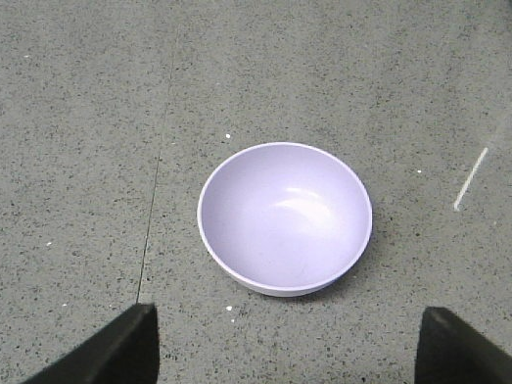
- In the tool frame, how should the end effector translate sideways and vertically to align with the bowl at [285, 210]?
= left: 0.3 centimetres and down: 7.1 centimetres
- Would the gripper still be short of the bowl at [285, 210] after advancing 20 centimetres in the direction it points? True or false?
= true
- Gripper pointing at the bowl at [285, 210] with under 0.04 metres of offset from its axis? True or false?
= false
